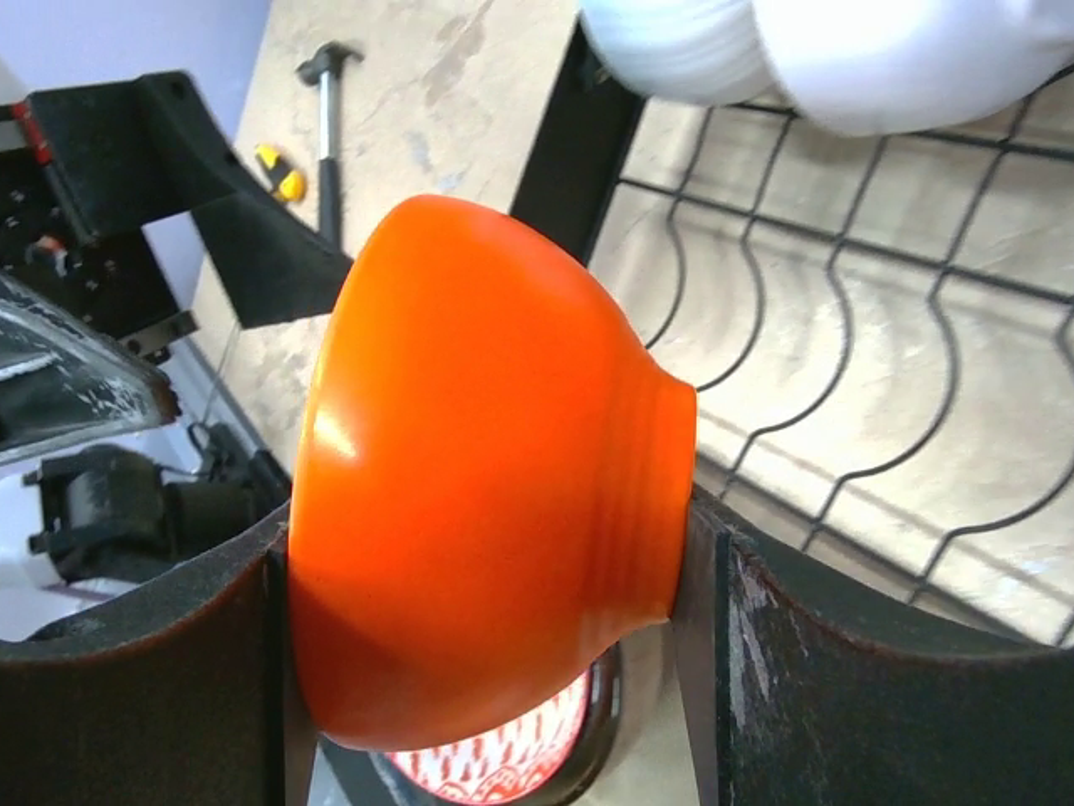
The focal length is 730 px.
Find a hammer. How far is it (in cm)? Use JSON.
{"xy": [318, 71], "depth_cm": 52.6}
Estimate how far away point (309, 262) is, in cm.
26.7
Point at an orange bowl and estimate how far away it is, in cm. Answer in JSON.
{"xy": [495, 460], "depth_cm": 10.5}
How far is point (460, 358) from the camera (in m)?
0.106
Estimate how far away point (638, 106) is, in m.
0.291
